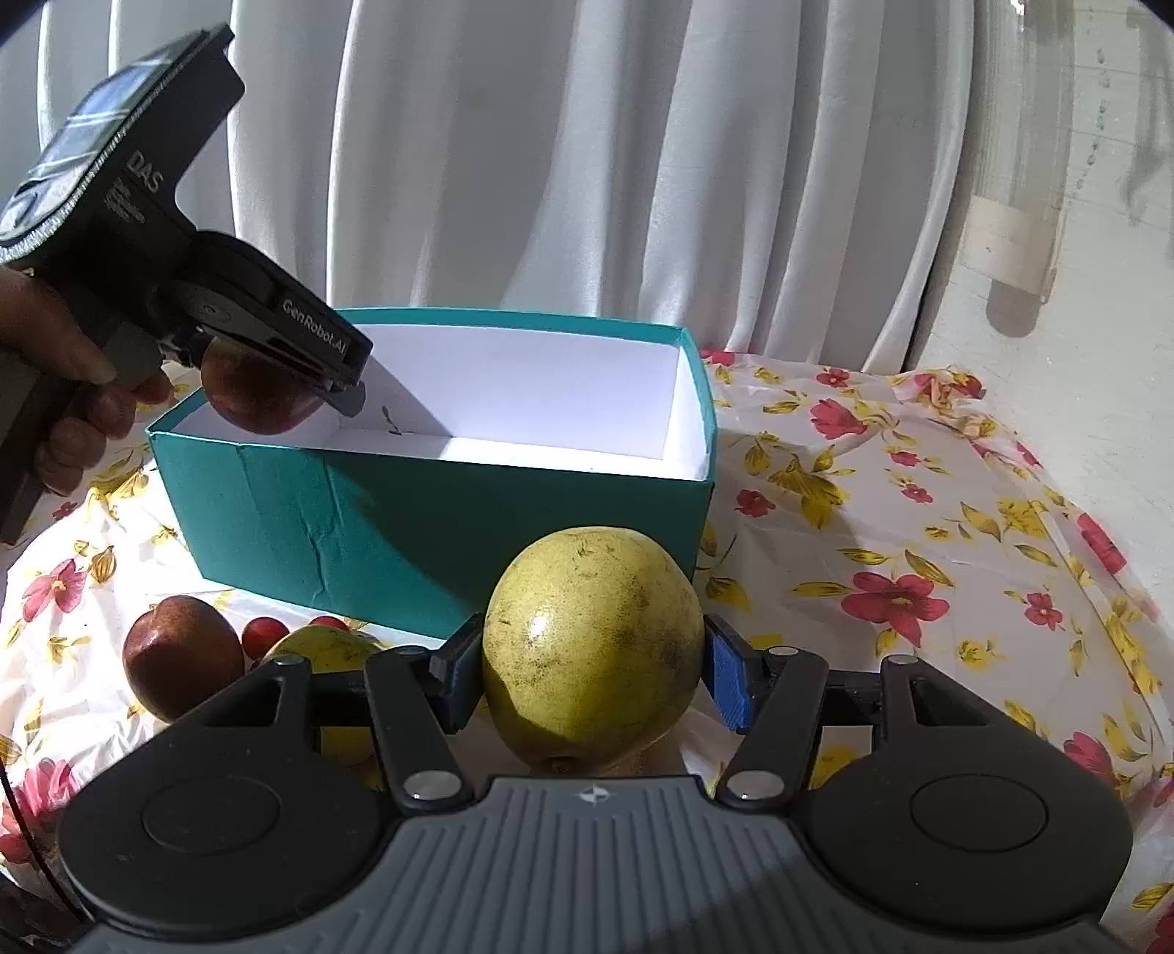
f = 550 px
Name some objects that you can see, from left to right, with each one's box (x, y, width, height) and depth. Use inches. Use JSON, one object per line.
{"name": "white curtain", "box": [0, 0, 973, 372], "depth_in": 19.0}
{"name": "teal box", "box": [148, 308, 567, 330], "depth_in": 16.9}
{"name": "small red tomato", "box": [241, 617, 48, 43], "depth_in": 8.1}

